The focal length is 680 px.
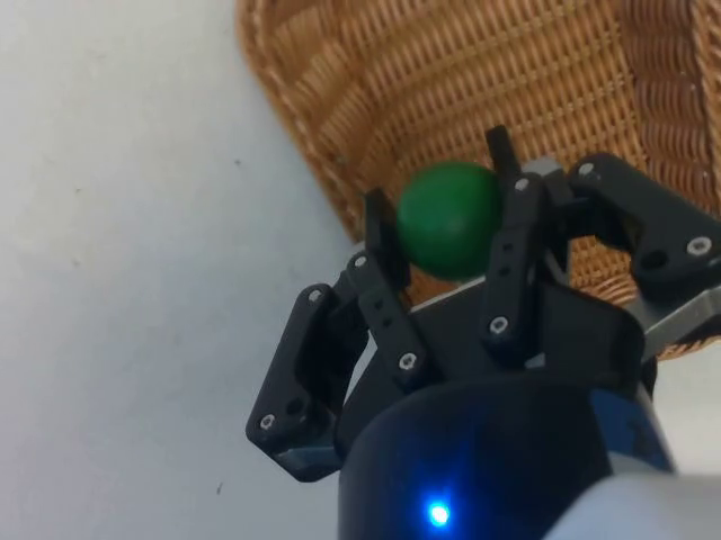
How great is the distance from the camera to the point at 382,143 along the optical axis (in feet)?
1.211

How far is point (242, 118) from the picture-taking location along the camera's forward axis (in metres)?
0.377

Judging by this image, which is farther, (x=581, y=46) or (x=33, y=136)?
(x=33, y=136)

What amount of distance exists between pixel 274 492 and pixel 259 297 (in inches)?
8.60

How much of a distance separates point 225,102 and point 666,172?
244 mm

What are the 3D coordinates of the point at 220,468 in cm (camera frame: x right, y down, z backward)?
(-11.8, 15.5, -57.1)

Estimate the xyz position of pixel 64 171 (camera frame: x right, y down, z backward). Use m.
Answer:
(-0.170, -0.063, -0.395)

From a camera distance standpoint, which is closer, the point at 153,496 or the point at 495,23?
the point at 495,23

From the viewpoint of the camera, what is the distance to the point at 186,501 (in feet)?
1.960

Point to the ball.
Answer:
[450,218]

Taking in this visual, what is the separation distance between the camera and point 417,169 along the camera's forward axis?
0.385 meters

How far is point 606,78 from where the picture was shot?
1.188ft

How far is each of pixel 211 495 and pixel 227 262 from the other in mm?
253

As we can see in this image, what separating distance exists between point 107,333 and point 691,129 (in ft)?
1.244

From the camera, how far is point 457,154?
381 mm

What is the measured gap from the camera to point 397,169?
38.1 cm

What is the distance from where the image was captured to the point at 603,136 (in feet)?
1.248
